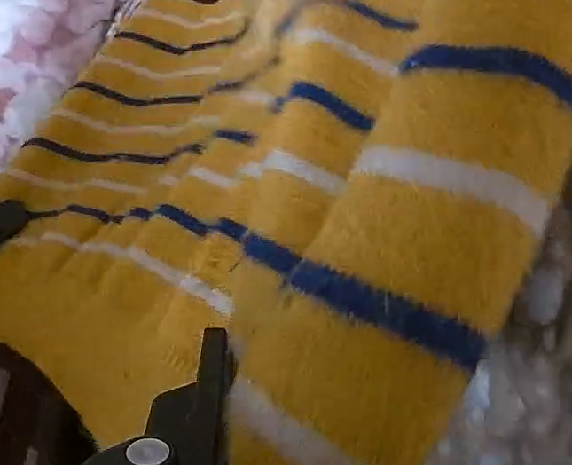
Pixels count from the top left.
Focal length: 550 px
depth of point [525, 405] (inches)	4.3
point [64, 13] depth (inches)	25.4
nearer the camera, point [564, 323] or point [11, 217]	point [564, 323]
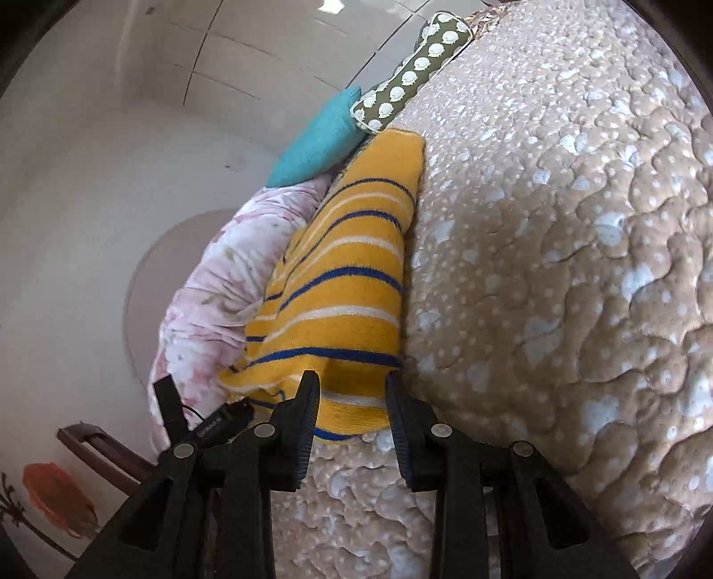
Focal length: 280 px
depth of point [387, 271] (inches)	5.8
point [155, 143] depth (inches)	56.2
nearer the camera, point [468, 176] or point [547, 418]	point [547, 418]
